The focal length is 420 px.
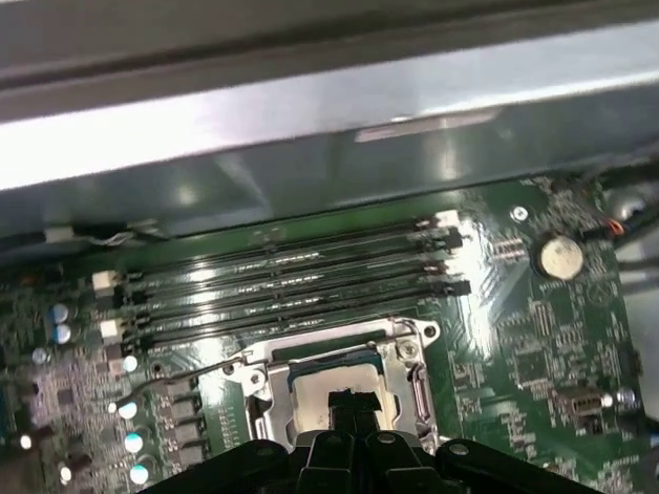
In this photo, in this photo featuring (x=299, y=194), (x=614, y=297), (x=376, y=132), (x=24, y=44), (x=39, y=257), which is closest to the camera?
(x=24, y=44)

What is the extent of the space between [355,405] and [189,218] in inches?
3.76

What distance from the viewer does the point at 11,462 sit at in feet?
0.559

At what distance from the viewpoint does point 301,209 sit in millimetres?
177

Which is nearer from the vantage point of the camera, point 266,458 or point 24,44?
point 24,44

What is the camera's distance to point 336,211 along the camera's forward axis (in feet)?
0.633

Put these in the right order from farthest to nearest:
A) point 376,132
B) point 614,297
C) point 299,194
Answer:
point 614,297 → point 299,194 → point 376,132

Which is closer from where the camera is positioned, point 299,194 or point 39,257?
point 299,194

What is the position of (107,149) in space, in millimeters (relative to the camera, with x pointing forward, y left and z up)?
(44, 23, 10)

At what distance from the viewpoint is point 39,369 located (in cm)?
18.7

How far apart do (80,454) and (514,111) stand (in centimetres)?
22.0

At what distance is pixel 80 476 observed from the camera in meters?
0.186

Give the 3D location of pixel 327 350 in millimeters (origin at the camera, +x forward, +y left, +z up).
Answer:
(191, 1, -48)

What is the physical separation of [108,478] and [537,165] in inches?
9.31

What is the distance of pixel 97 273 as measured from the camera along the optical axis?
190 mm

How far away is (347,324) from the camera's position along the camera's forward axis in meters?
0.192

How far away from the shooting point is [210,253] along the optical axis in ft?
0.627

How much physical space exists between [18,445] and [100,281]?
87mm

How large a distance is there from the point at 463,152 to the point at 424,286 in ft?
0.276

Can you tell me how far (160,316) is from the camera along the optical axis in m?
0.187

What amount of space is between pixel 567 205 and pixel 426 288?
81 mm

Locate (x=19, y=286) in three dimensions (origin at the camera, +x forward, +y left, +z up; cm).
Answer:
(18.8, 14.3, -1.8)
